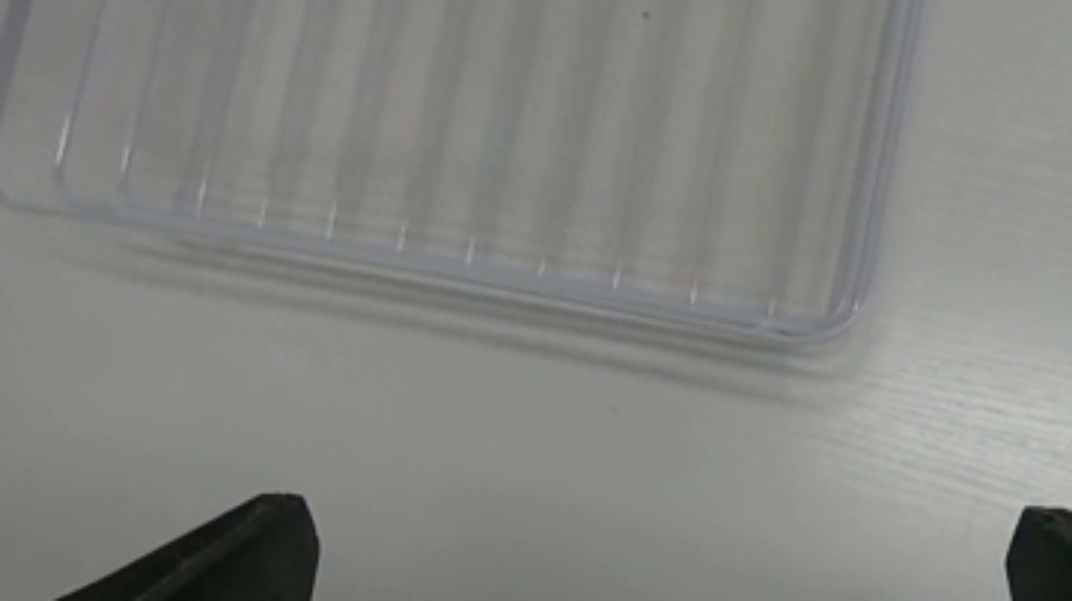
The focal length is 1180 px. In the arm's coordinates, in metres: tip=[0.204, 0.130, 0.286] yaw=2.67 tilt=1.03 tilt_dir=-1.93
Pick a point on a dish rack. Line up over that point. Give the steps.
Dish rack: at (555, 60)
Where the gripper would land: (820, 545)
Offset right in the picture ≈ -0.100 m
Offset up in the picture ≈ 0.197 m
Picture right, in the arm's axes = (cos(yaw), sin(yaw)) = (cos(2.67), sin(2.67)) = (-0.891, 0.454)
Picture up, in the arm's axes = (-sin(yaw), cos(yaw)) = (-0.454, -0.891)
Move = offset right · picture right + offset up · picture up = -0.100 · (-0.891, 0.454) + 0.197 · (-0.454, -0.891) = (0.000, -0.221) m
Target = tip + move = (0.204, 0.130) + (0.000, -0.221) = (0.204, -0.091) m
Length of the move = √(0.000² + (-0.221)²) = 0.221 m
Lined up to begin with (within 0.02 m)? 0.221 ≥ 0.02, so no
